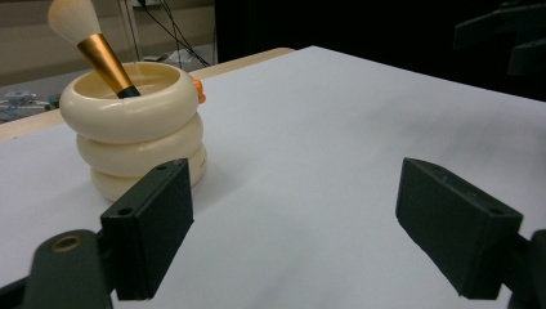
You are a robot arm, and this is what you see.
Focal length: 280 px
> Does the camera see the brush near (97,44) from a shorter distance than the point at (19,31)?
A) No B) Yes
B) Yes
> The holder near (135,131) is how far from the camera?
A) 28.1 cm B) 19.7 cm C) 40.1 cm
B) 19.7 cm
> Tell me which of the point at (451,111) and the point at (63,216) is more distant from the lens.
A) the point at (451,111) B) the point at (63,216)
A) the point at (451,111)
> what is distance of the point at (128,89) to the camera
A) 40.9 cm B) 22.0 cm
B) 22.0 cm
